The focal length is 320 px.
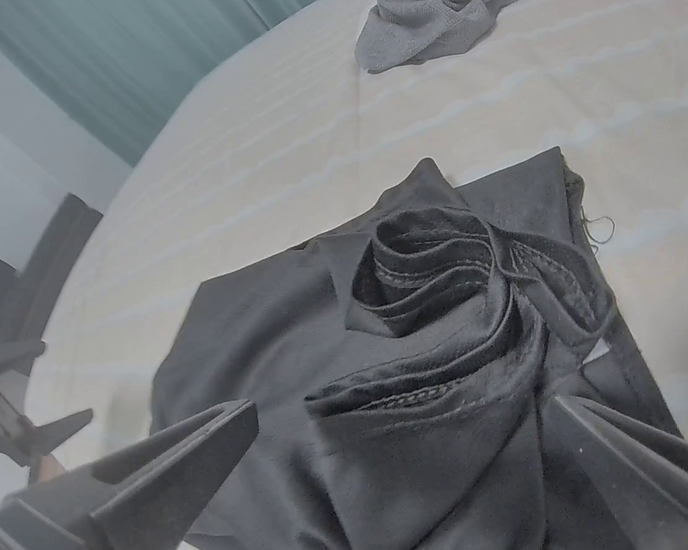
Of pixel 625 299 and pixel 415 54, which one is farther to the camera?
pixel 415 54

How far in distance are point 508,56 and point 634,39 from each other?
0.110 metres

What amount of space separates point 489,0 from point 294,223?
315mm

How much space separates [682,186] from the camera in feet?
0.336

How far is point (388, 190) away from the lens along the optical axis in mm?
202

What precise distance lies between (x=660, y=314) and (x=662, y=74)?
17.7 centimetres

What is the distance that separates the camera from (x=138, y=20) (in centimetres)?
125.5

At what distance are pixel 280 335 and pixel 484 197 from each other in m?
0.141

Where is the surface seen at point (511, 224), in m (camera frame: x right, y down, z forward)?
(0.083, -0.024, 0.144)

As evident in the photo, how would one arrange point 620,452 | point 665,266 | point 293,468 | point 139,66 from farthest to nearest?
point 139,66, point 293,468, point 665,266, point 620,452

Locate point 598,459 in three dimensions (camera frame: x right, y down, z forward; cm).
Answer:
(6.0, 4.7, 5.8)

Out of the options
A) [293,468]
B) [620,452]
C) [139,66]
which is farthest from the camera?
[139,66]

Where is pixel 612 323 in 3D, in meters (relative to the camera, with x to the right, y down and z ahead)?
(0.110, 0.023, 0.105)

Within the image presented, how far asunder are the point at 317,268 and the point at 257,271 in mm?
72

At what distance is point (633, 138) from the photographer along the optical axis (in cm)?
12.7

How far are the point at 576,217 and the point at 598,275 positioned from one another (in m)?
0.040

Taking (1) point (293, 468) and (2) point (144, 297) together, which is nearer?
(1) point (293, 468)

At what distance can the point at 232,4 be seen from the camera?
1206 millimetres

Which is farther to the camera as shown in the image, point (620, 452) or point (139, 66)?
point (139, 66)

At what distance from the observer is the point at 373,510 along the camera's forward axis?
0.376 ft

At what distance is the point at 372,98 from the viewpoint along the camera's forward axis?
11.79 inches

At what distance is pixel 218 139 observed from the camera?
1.761 ft

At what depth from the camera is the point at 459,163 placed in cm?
19.5
